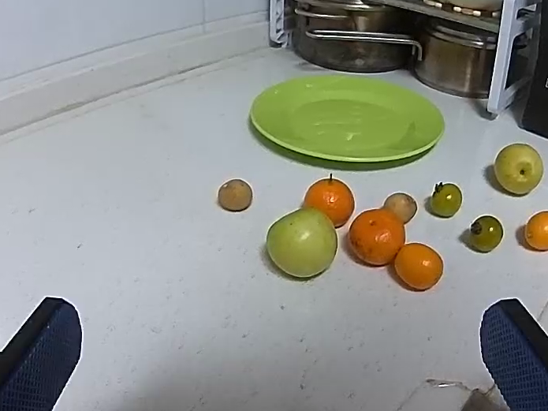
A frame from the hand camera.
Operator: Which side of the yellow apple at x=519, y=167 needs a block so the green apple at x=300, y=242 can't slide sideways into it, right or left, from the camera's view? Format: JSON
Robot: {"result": "left"}
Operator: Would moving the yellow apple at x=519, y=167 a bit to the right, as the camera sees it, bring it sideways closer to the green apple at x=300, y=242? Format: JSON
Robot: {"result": "no"}
